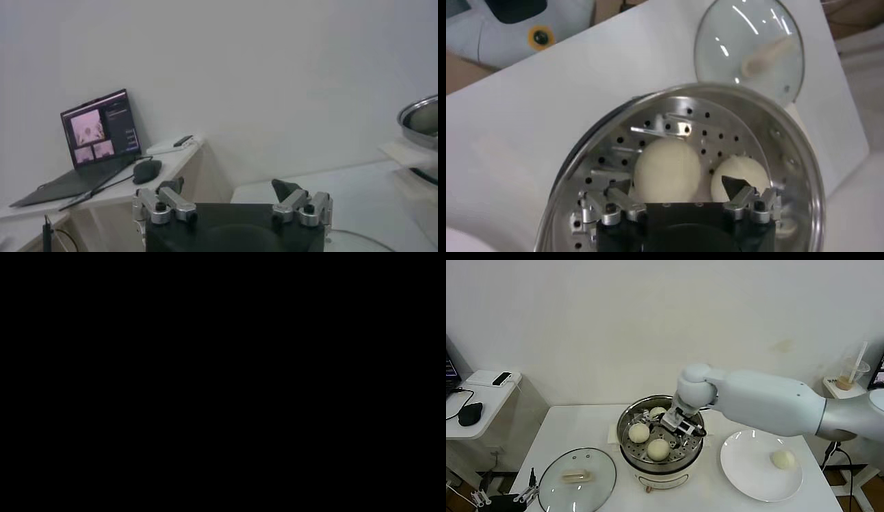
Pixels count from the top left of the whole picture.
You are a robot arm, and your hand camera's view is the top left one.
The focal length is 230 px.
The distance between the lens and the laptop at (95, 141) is 905 mm.
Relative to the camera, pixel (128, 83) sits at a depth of 840 mm.
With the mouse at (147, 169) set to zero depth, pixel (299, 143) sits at 156 mm.
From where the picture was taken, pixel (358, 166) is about 679 mm away.
